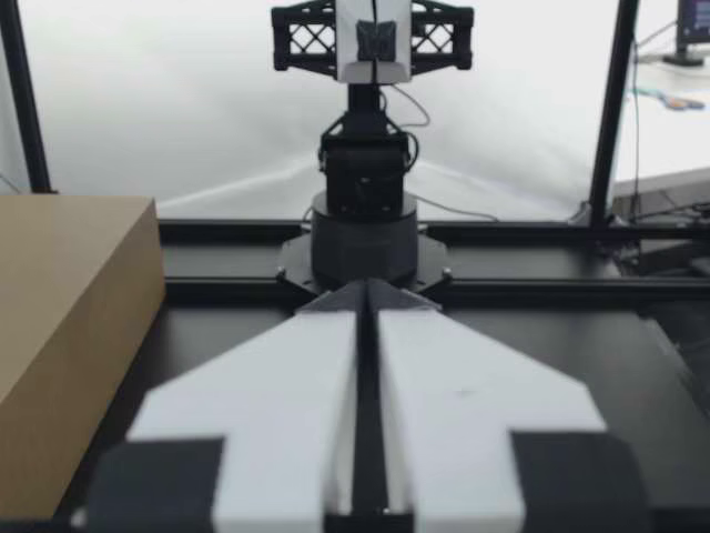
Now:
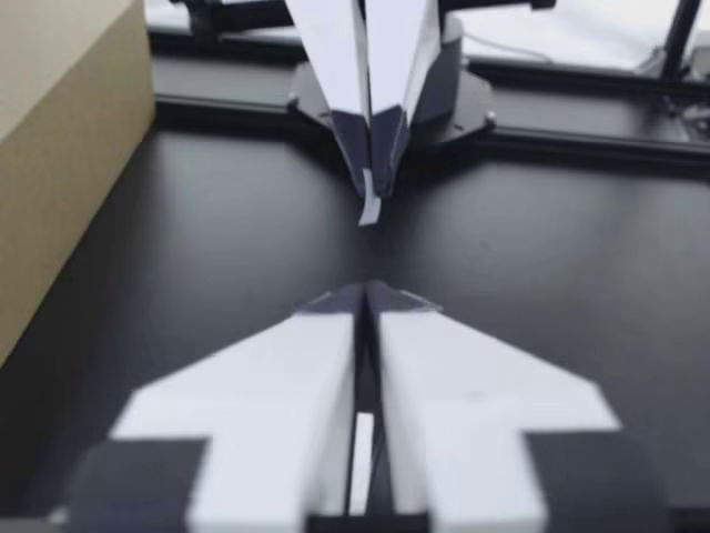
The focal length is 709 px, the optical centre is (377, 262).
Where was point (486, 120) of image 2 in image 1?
[443, 274]
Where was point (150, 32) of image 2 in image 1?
[160, 225]
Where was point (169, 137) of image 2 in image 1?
[177, 312]
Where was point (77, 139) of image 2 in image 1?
[108, 320]
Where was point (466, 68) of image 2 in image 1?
[423, 232]
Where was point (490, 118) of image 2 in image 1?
[447, 272]
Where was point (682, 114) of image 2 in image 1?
[614, 255]
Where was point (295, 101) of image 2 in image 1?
[283, 273]
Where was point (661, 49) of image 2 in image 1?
[586, 202]
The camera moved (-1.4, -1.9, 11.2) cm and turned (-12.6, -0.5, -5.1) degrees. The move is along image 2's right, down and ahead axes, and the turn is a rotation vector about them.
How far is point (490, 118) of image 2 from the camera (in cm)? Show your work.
Match in image 1: (447, 272)
Lens distortion: small
With the camera's turn undone = (447, 272) rotated by (12.6, 0.5, 5.1) degrees = (461, 121)
Disparity in x = 461 − 490 = -29 px
Pixels from centre = 461 − 377 = 84 px
Depth = (focal length × move right − pixels from centre × move ahead) / disparity = (709 × (-1.4) − 84 × 11.2) / (-29) = (-992.6 − 940.8) / (-29) = -1933.4 / (-29) = 66.7 cm
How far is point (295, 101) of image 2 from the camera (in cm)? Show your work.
Match in image 1: (283, 273)
Lens distortion: small
With the camera's turn undone = (283, 273) rotated by (12.6, 0.5, 5.1) degrees = (294, 107)
Disparity in y = 107 − 101 = 6 px, too small to triangulate
Depth by eye ≈ 67.4 cm
